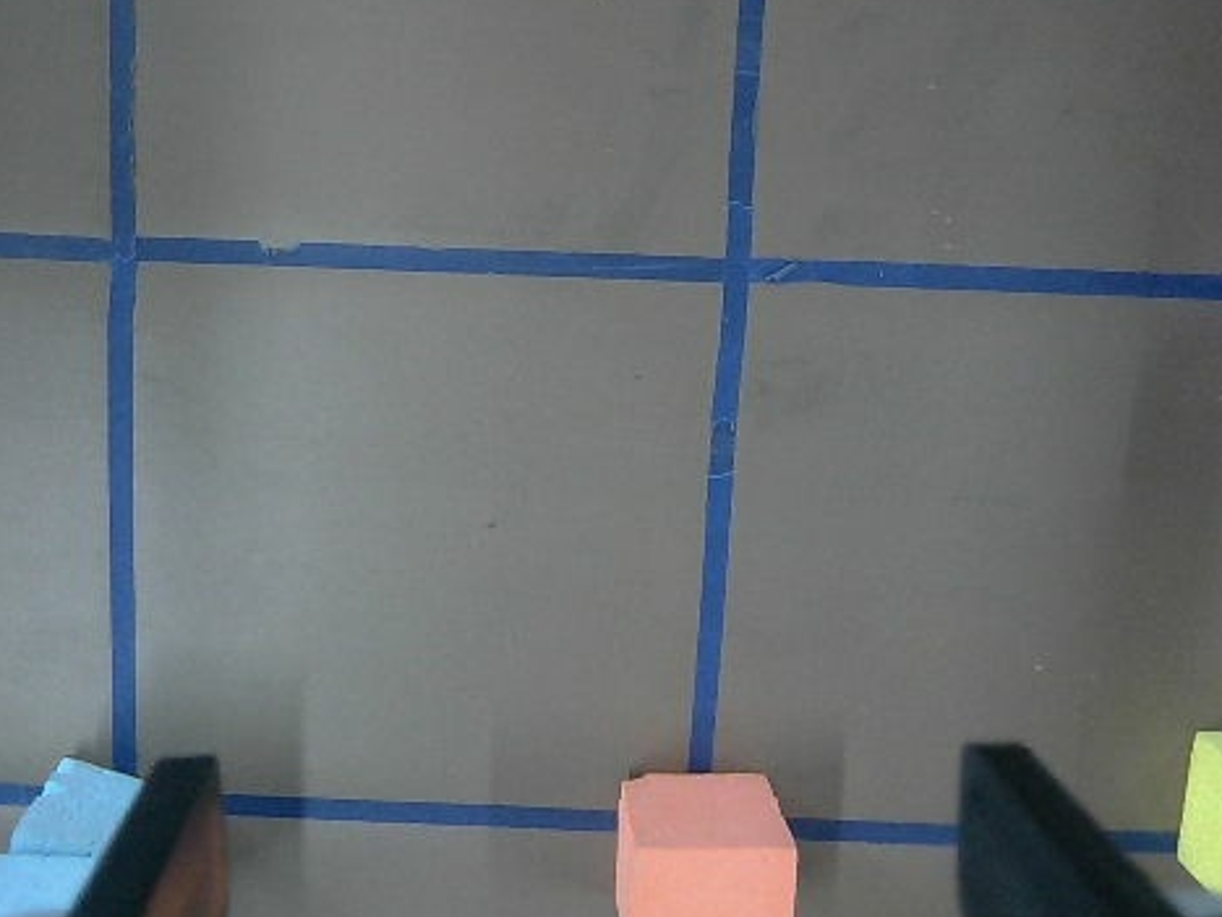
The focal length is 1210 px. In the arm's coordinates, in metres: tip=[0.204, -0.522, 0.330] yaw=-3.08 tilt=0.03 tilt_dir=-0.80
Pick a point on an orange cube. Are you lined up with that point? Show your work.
Orange cube: pixel (706, 847)
Where the gripper would land: (539, 406)
Offset right in the picture ≈ 0.060 m
Offset up in the picture ≈ -0.167 m
Picture right, in the arm's axes = (cos(yaw), sin(yaw)) = (cos(-3.08), sin(-3.08)) = (-0.998, -0.062)
Picture up, in the arm's axes = (-sin(yaw), cos(yaw)) = (0.062, -0.998)
Move = offset right × picture right + offset up × picture up = 0.060 × (-0.998, -0.062) + (-0.167) × (0.062, -0.998) = (-0.070, 0.163) m
Target = tip + move = (0.204, -0.522) + (-0.070, 0.163) = (0.134, -0.359) m
Length of the move = √((-0.070)² + 0.163²) = 0.177 m
Lined up (within 0.02 m)? 0.177 ≥ 0.02, so no
